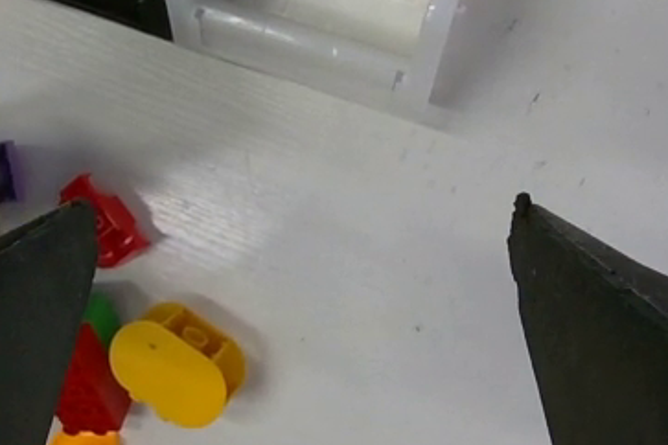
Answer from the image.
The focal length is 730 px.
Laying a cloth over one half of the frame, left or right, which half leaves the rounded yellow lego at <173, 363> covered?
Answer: left
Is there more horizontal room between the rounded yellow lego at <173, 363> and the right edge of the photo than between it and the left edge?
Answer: yes
